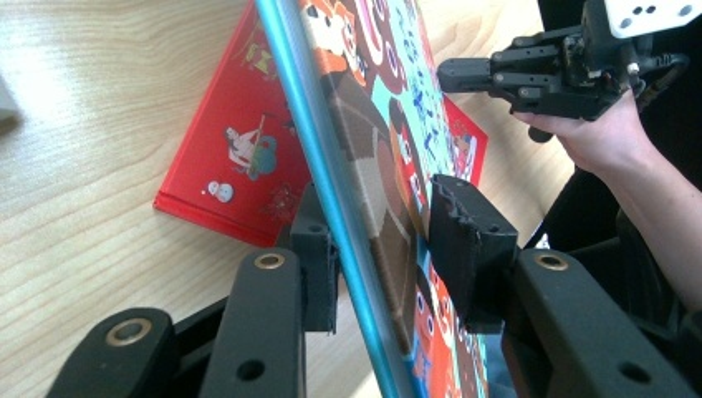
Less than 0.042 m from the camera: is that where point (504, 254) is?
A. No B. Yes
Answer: A
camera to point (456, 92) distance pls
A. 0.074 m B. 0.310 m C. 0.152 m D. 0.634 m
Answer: B
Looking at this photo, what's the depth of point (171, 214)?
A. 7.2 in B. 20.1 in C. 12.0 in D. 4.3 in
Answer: A
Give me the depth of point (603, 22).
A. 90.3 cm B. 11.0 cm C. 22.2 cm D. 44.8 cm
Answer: C
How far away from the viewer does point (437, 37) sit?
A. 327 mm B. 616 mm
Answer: A
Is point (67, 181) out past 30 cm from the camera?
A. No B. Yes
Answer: A
